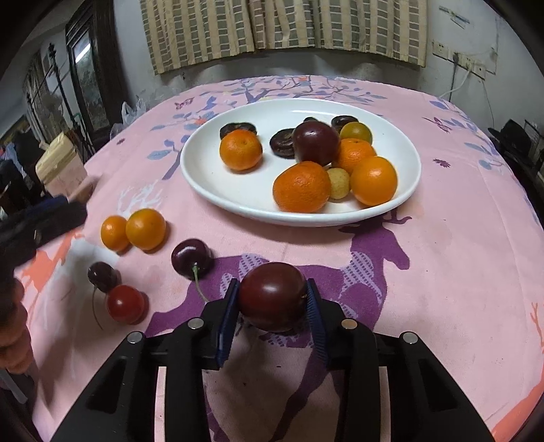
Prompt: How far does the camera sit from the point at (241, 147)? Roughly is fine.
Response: It's about 18 centimetres away.

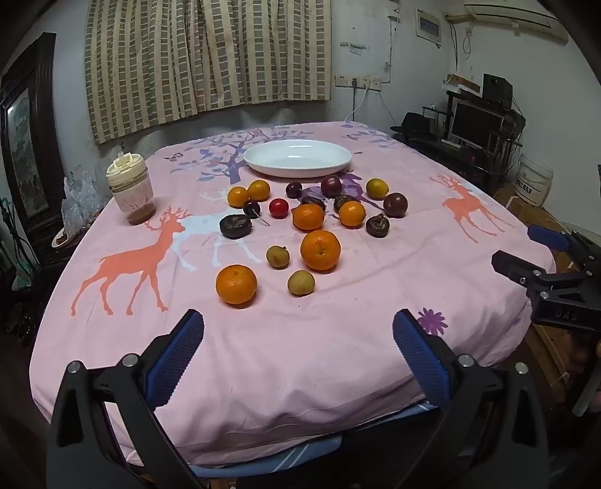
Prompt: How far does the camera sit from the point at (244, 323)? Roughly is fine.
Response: It's about 20 centimetres away.

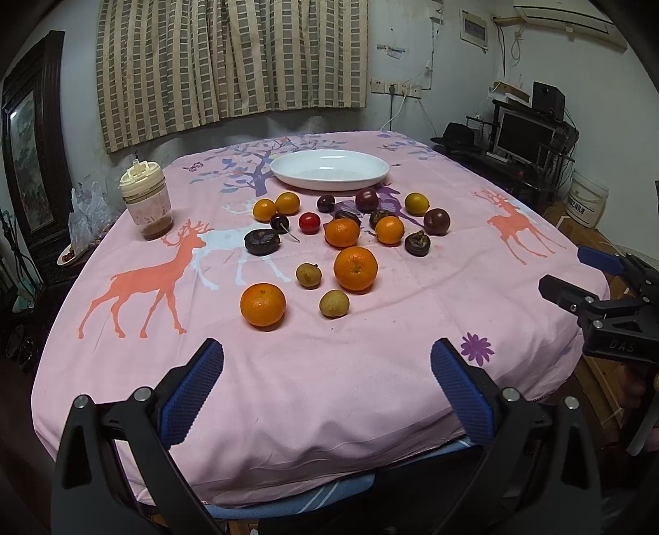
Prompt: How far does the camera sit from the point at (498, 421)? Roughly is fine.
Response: It's about 5 centimetres away.

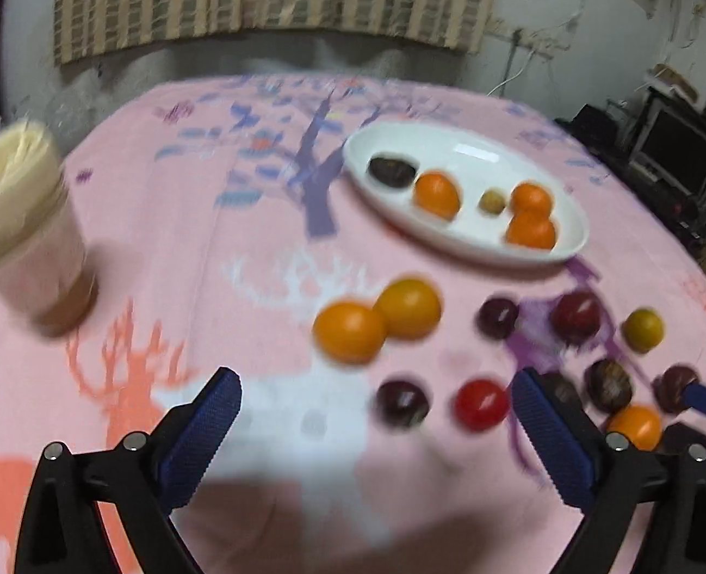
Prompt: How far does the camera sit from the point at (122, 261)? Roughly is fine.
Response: It's about 20 centimetres away.

